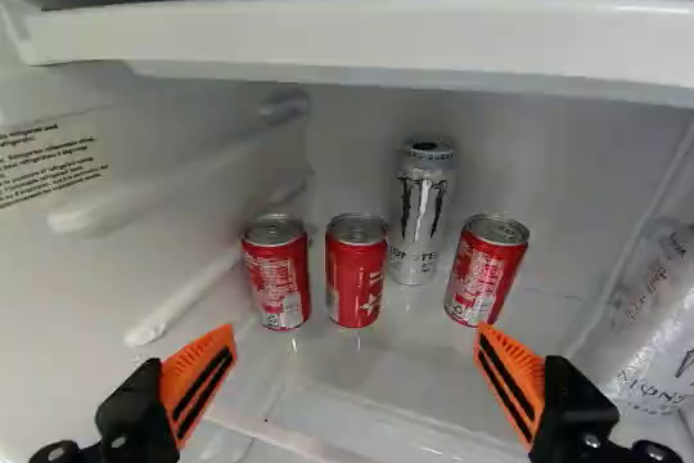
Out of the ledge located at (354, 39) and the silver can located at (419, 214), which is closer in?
The ledge.
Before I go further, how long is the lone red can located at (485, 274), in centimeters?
11.1 cm.
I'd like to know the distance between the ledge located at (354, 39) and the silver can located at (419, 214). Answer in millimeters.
236 mm.
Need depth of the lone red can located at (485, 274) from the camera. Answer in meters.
0.274 m.
